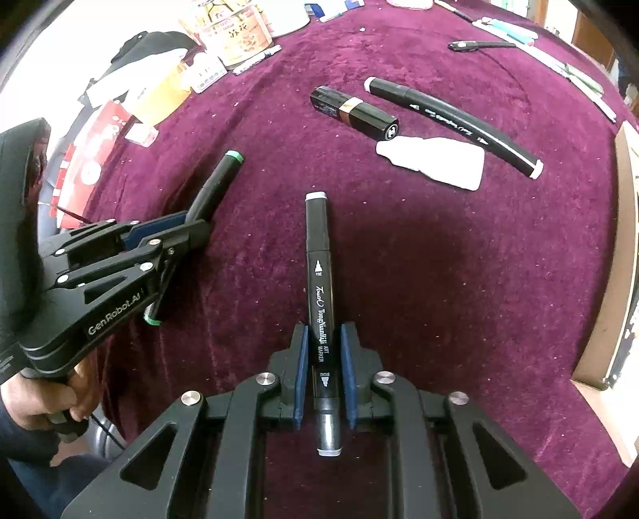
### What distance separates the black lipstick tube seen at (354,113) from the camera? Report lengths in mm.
139 millimeters

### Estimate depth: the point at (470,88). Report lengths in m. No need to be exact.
0.14 meters

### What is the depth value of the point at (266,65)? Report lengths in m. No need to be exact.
0.21 meters

